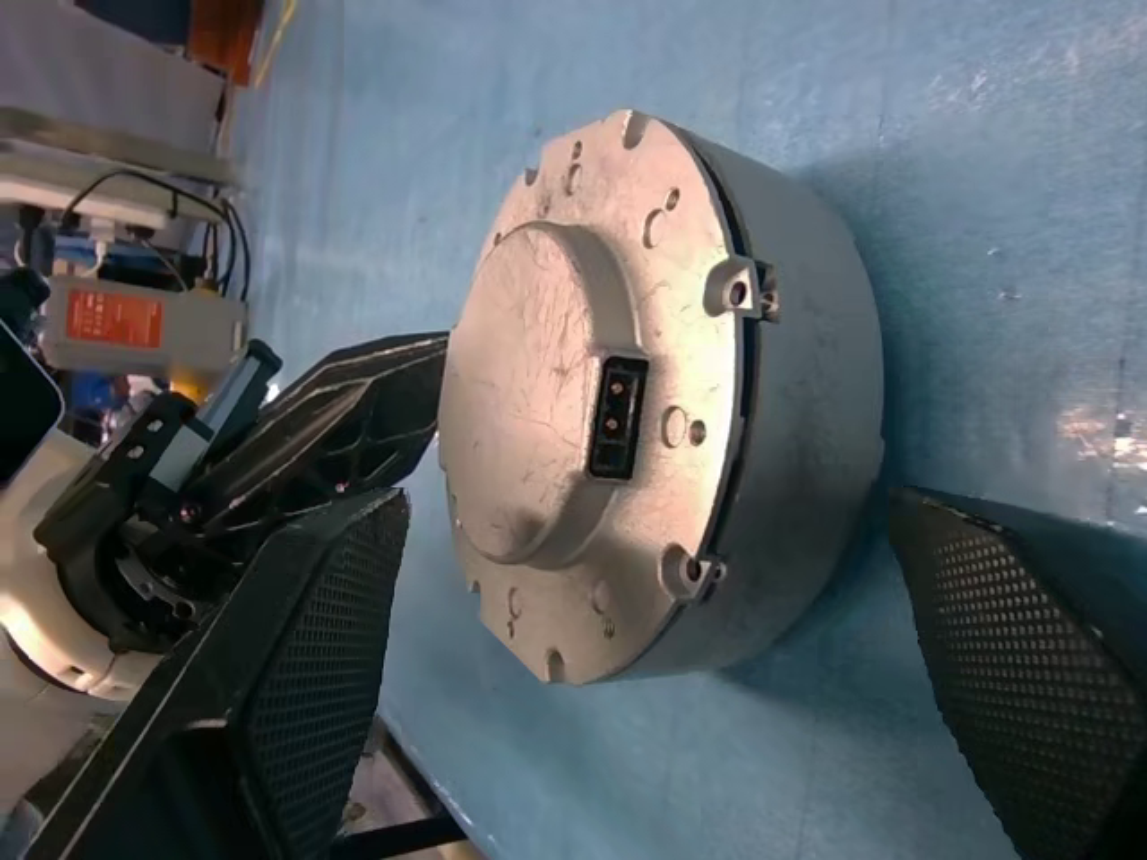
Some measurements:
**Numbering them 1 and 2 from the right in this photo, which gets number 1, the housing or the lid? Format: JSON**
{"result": "the housing"}

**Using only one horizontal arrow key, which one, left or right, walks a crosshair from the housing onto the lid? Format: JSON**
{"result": "left"}

